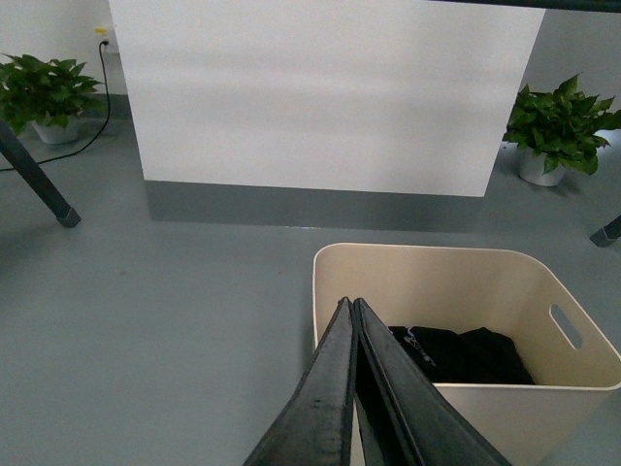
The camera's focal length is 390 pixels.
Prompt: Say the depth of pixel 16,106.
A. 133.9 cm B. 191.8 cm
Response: A

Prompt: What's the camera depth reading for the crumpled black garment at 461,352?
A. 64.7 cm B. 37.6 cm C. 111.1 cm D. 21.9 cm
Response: A

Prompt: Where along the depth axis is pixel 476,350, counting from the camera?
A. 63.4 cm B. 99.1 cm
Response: A

